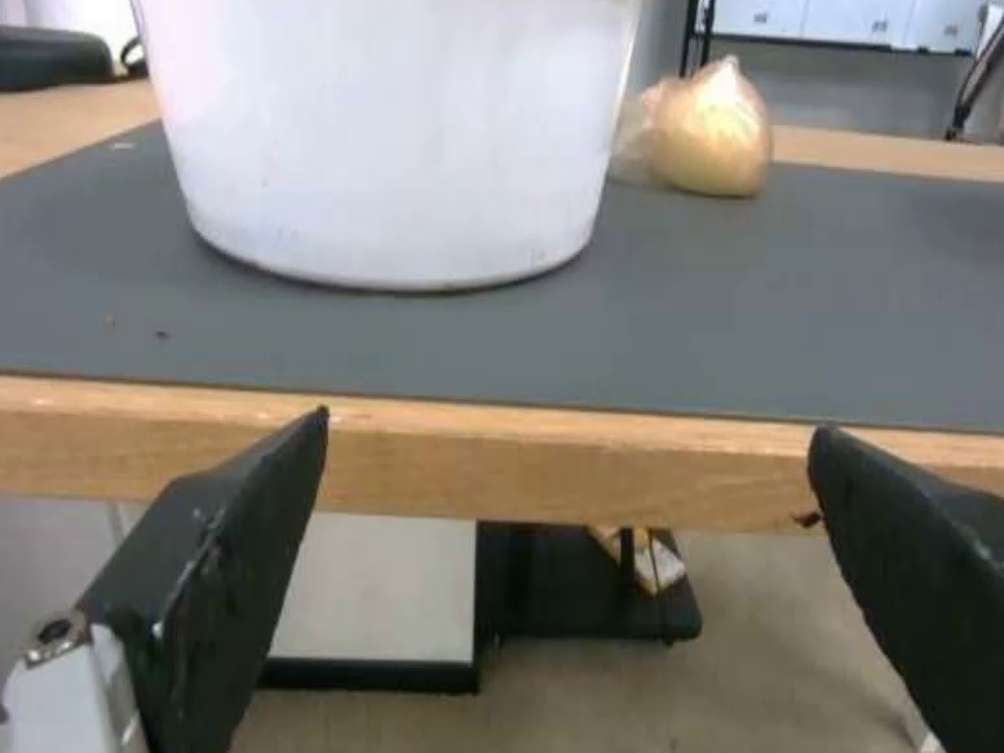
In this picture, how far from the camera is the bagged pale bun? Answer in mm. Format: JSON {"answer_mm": 389}
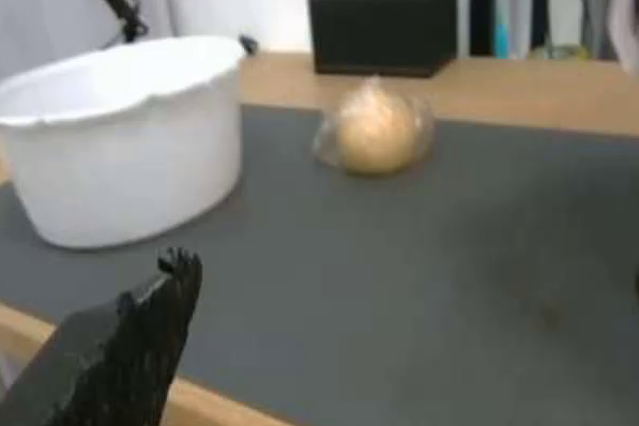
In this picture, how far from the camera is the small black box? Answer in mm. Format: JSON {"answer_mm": 744}
